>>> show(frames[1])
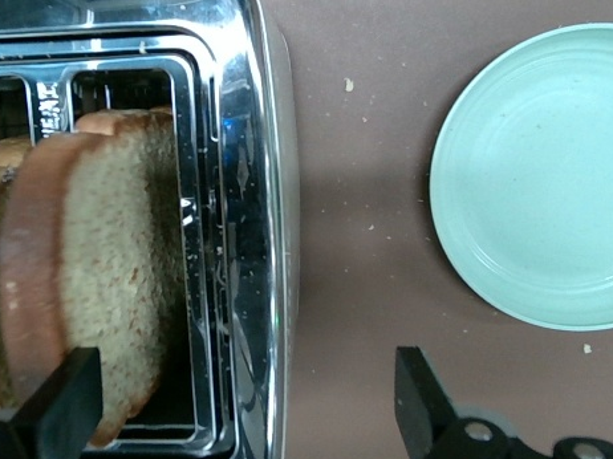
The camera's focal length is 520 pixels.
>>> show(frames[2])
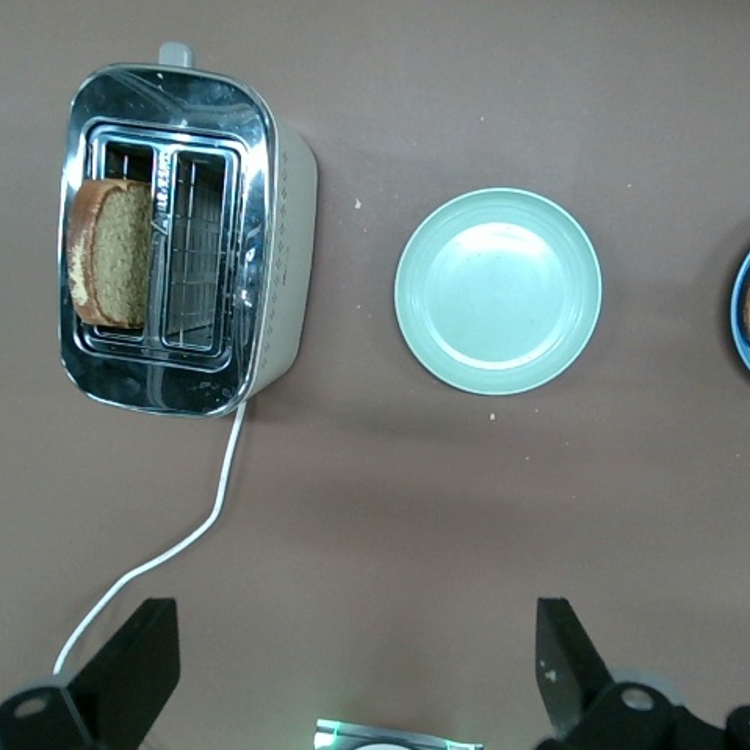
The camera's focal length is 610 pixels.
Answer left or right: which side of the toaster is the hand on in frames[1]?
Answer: right
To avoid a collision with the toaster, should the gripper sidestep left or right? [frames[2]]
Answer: right
